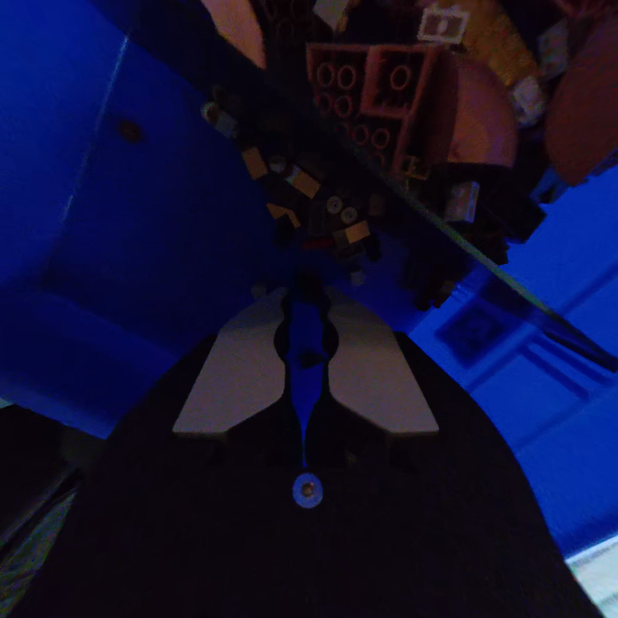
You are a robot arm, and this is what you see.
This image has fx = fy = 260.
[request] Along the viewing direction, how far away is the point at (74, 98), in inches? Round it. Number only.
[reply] 4
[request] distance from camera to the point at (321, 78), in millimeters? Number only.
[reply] 95
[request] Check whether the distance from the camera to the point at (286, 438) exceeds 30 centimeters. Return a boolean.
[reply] False
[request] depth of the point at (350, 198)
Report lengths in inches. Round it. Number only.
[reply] 5
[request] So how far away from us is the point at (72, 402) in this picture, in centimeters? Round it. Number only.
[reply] 12
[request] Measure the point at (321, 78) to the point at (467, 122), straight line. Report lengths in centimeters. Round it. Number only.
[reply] 5
